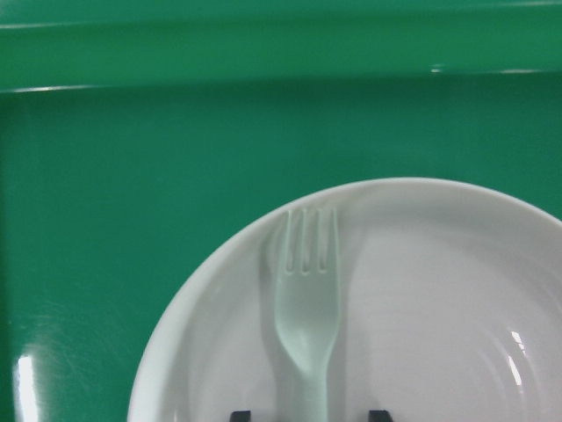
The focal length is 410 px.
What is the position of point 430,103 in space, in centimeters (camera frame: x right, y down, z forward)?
(5.6, -4.1, 15.2)

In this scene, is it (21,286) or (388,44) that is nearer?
(388,44)

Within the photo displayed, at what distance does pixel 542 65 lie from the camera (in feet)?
0.483

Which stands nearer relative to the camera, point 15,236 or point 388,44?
point 388,44

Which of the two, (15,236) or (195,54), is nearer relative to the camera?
(195,54)

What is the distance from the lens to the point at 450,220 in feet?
0.469

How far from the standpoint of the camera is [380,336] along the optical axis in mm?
150

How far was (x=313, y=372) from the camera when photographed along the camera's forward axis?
0.487 ft

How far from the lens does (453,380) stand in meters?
0.151

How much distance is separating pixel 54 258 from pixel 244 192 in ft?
0.257

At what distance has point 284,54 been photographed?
13.9 cm

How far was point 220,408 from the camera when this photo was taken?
0.152m

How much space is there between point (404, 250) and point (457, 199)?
2.6cm

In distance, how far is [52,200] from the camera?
15.7cm

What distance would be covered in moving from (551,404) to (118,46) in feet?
0.648

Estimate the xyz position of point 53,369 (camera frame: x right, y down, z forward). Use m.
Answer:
(-0.090, 0.062, 0.160)

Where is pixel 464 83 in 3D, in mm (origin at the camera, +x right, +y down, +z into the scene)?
(68, -48, 150)

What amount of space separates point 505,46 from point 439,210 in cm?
5.9

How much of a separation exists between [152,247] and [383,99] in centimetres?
10.4

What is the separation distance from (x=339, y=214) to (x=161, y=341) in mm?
78

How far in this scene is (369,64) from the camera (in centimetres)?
14.5
